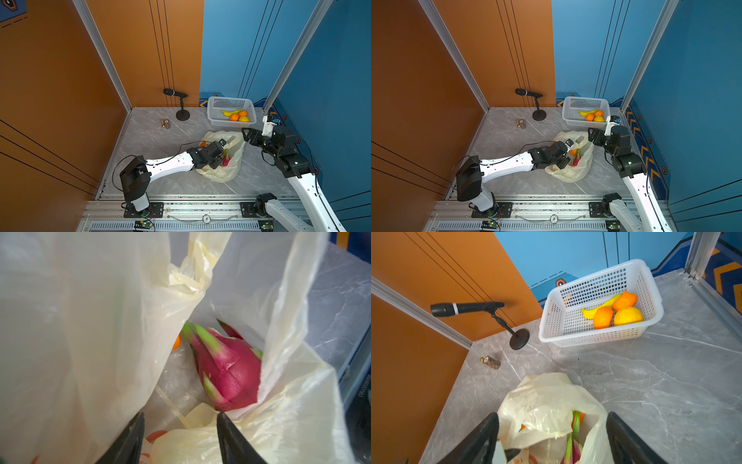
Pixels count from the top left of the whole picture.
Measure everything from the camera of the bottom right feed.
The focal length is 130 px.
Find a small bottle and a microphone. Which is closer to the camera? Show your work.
Small bottle: pixel (491, 362), depth ~ 59.8 cm
Microphone: pixel (461, 308), depth ~ 45.8 cm
Depths: 45.8 < 59.8
Closer to the camera: microphone
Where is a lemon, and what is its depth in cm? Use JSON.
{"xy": [628, 316], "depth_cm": 36.5}
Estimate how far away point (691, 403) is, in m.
0.281
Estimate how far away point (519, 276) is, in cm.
54.0
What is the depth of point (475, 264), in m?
0.510
